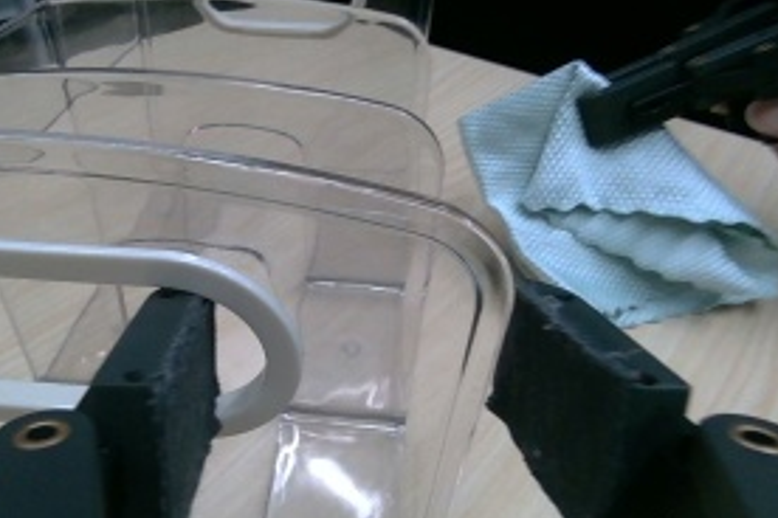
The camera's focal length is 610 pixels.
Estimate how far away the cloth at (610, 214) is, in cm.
28.6
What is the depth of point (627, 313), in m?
0.28
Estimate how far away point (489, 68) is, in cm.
51.5
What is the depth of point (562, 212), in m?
0.28
